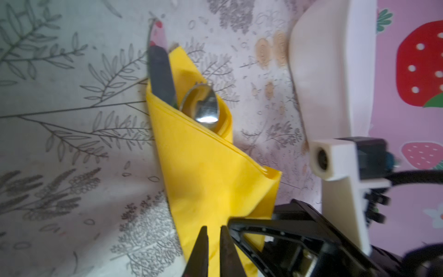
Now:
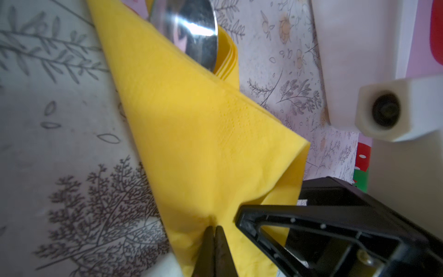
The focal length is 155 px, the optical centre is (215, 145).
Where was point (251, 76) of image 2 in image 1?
[243, 127]
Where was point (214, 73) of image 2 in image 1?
[217, 133]
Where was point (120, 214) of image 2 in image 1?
[155, 227]
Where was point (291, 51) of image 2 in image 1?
[274, 103]
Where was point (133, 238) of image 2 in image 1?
[161, 243]
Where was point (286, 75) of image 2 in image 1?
[271, 121]
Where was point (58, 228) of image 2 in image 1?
[122, 234]
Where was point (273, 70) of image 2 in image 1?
[260, 119]
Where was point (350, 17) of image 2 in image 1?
[316, 82]
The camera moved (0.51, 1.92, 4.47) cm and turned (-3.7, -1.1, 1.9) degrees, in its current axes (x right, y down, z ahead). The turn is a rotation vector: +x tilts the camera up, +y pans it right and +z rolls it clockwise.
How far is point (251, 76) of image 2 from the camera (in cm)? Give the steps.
In image 1: (243, 127)
Lens distortion: small, but non-square pixels can throw off triangulation
Depth: about 11.8 cm
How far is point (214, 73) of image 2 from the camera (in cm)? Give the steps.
In image 1: (217, 133)
Lens distortion: small
Corrected for the turn = (217, 133) rotated by (3.7, 1.1, -1.9) degrees = (219, 123)
Shift in y = 123 - 73 = 50 px
Pixels from centre = 123 - 145 = -22 px
Depth = (focal length * move down - pixels from centre * move ahead) / shift = (155 * 1.92 - (-22) * 4.47) / 50 = (297.6 - (-98.34)) / 50 = 395.94 / 50 = 7.9 cm
